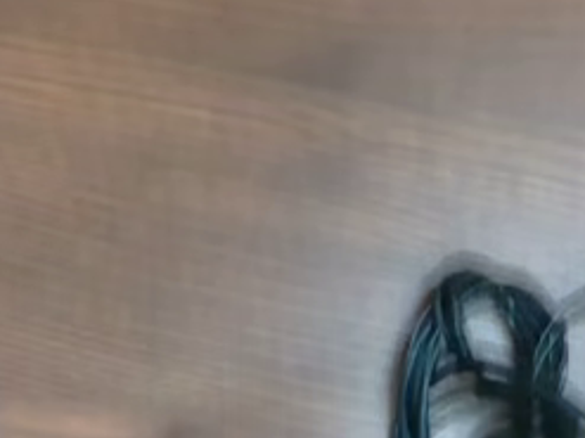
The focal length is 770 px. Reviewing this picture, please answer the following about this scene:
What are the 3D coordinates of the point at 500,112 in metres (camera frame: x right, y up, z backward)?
(0.103, 0.052, -0.369)

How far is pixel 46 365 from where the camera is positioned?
34.9cm

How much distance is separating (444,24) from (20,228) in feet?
0.744

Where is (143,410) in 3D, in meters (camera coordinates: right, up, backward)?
(-0.061, -0.080, -0.341)

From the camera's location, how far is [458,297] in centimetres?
34.3

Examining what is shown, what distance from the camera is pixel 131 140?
376 millimetres

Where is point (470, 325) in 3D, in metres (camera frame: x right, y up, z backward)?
(0.079, -0.047, -0.340)

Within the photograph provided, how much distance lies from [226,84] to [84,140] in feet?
0.238

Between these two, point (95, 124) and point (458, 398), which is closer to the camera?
point (458, 398)

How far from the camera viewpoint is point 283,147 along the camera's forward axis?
1.216ft

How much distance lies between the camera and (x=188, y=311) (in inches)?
13.83

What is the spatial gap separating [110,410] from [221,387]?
47 millimetres

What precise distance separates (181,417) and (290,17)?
0.198 m

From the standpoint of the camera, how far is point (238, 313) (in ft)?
1.146

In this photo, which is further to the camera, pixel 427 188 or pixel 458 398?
pixel 427 188

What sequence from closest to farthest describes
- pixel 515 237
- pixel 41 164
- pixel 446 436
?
pixel 446 436, pixel 515 237, pixel 41 164

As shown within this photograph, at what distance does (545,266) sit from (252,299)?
0.438 feet

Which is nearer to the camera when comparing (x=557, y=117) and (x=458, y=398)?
(x=458, y=398)

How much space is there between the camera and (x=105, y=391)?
34.4cm

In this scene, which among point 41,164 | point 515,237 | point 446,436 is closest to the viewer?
point 446,436

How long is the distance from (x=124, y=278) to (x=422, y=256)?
134 millimetres

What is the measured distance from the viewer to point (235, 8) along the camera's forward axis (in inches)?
15.53

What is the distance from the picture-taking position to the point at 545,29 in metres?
0.381
